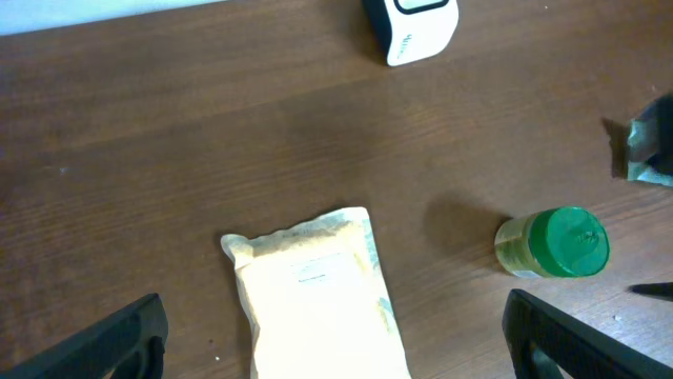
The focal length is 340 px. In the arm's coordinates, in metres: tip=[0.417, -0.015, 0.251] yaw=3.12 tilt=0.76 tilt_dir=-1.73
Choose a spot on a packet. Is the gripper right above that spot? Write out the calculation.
Packet: pixel (311, 284)
Spot straight below the gripper: (301, 298)
Gap right in the image ≈ 0.009 m
Gap up in the image ≈ 0.012 m
Image right, in the arm's axes = (cos(yaw), sin(yaw)) = (cos(3.12), sin(3.12)) = (-1.000, 0.022)
Image up, in the arm's axes = (-sin(yaw), cos(yaw)) = (-0.022, -1.000)
Move = gap right × image right + gap up × image up = 0.009 × (-1.000, 0.022) + 0.012 × (-0.022, -1.000) = (-0.009, -0.012) m
New position = tip + move = (0.417, -0.015) + (-0.009, -0.012) = (0.408, -0.027) m
Length of the move = √((-0.009)² + (-0.012)²) = 0.015 m
Lined up (within 0.02 m)? 0.015 < 0.02, so yes
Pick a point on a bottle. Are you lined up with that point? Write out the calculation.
Bottle: pixel (552, 243)
Spot straight below the gripper: (301, 298)
Gap right in the image ≈ 0.222 m
Gap up in the image ≈ 0.048 m
Image right, in the arm's axes = (cos(yaw), sin(yaw)) = (cos(3.12), sin(3.12)) = (-1.000, 0.022)
Image up, in the arm's axes = (-sin(yaw), cos(yaw)) = (-0.022, -1.000)
Move = gap right × image right + gap up × image up = 0.222 × (-1.000, 0.022) + 0.048 × (-0.022, -1.000) = (-0.223, -0.043) m
New position = tip + move = (0.417, -0.015) + (-0.223, -0.043) = (0.194, -0.058) m
Length of the move = √((-0.223)² + (-0.043)²) = 0.227 m
Lined up (within 0.02 m)? 0.227 ≥ 0.02, so no
